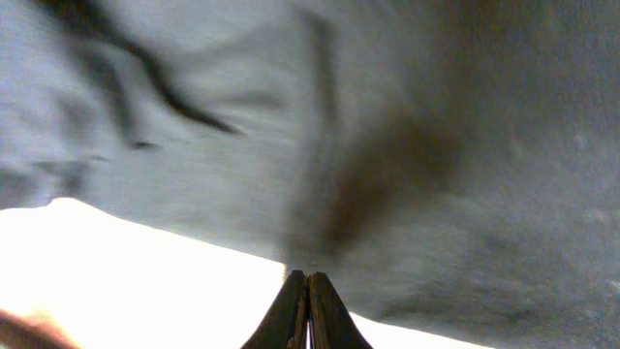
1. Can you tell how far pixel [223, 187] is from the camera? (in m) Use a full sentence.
Pixel [223, 187] lies at roughly 0.143 meters from the camera.
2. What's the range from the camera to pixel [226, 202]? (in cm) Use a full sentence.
The camera is separated from pixel [226, 202] by 14.7 centimeters.
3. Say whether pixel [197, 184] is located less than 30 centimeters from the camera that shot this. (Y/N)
Y
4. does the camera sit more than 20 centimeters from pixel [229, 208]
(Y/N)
N
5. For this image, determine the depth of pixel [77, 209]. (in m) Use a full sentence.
Pixel [77, 209] appears at a camera distance of 0.216 meters.
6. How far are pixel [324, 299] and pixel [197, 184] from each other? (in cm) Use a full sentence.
The estimated distance from pixel [197, 184] to pixel [324, 299] is 9.6 centimeters.
